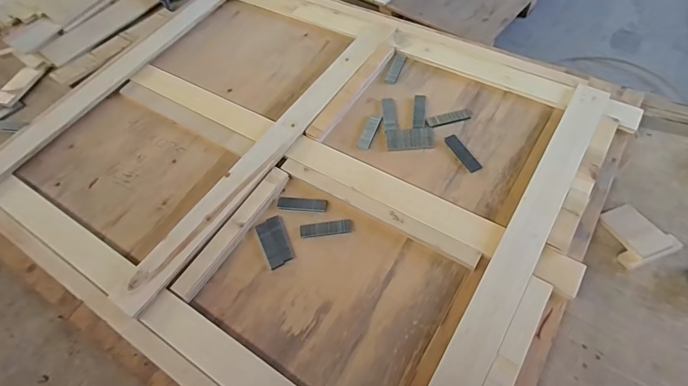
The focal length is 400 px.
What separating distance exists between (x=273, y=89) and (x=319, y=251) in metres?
0.491

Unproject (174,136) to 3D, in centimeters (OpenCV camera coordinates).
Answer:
(-42.0, -14.0, 99.9)

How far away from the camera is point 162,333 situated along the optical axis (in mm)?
726

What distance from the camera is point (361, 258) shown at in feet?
2.591

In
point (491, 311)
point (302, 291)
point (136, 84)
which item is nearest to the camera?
point (491, 311)

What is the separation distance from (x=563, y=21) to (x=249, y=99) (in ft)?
5.811

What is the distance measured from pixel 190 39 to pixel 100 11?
313 mm

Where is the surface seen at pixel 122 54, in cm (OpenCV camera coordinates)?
(-63.4, -39.5, 115.4)

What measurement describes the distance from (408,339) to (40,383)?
666mm

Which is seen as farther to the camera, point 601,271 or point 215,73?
point 215,73

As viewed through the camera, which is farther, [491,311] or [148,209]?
[148,209]

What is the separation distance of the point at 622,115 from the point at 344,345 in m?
0.774

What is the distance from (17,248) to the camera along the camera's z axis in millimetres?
845

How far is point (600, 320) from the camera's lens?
70.5cm

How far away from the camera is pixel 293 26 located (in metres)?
1.191

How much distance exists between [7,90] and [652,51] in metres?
2.498

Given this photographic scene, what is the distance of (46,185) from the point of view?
92.5 cm

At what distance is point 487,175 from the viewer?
2.838 feet

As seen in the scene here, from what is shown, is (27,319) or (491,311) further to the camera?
(27,319)

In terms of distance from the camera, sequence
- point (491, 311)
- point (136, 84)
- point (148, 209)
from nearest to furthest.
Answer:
point (491, 311) → point (148, 209) → point (136, 84)

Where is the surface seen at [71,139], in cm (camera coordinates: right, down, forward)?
(-67.7, -13.2, 100.3)

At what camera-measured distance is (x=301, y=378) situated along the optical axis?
2.242 feet

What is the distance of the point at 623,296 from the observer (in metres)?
0.721
